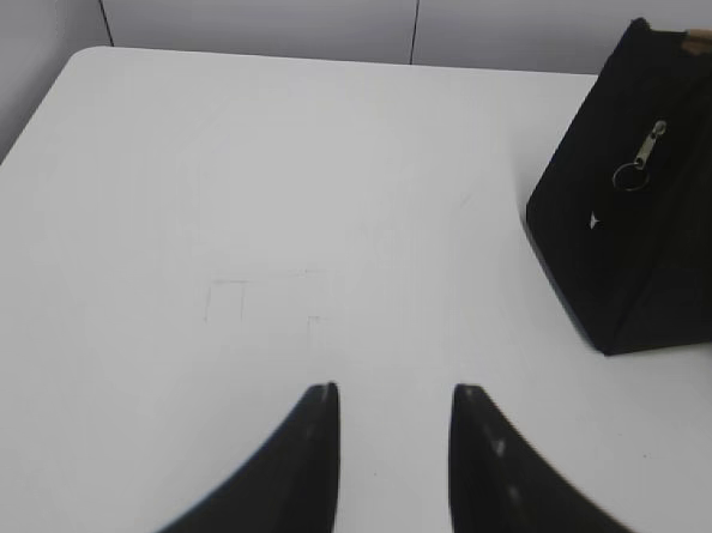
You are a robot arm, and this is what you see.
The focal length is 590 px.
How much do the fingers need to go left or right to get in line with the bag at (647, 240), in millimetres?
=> Right by 158mm.
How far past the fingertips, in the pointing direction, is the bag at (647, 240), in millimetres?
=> Around 250mm.
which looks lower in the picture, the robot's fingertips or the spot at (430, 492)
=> The spot at (430, 492).
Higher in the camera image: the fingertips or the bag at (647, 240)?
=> The bag at (647, 240).
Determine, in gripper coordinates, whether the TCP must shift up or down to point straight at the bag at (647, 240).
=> Down.
